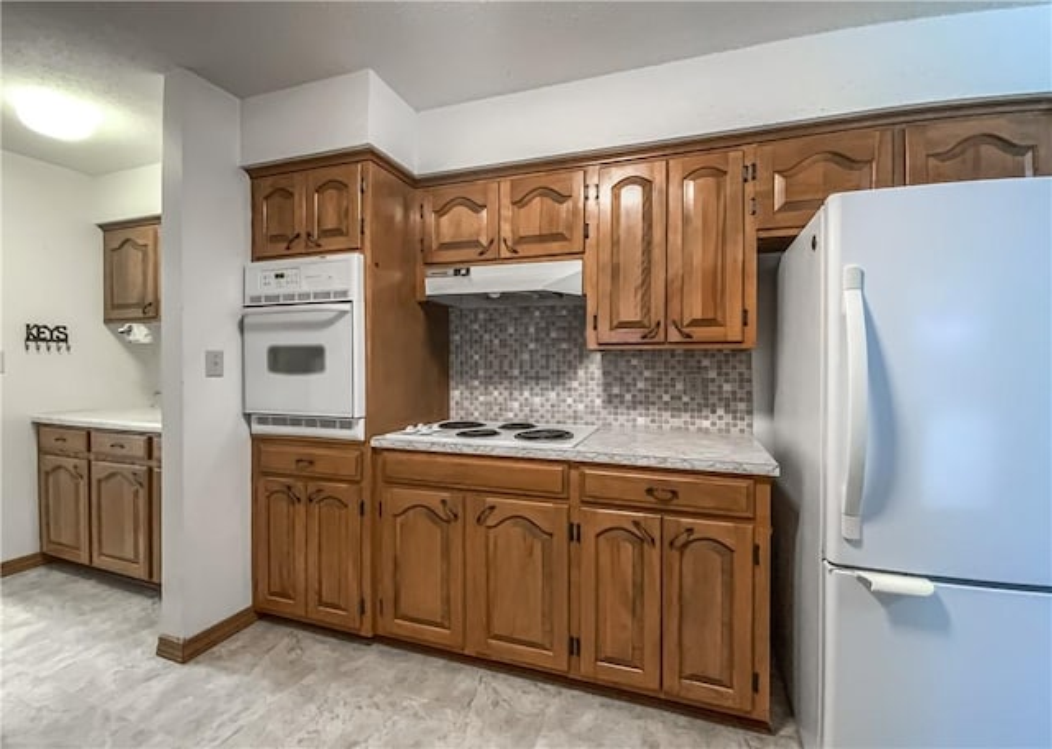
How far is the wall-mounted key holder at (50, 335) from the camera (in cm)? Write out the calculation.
Opposite edges: (24, 337), (70, 338)
Real size ≈ 28.3 cm
Apparent size = √((70 − 24)² + (338 − 337)²) = 46 px
Focal length ≈ 480 px
Depth = focal length × real size / apparent size = 480 × 28.3 / 46 = 295.3 cm
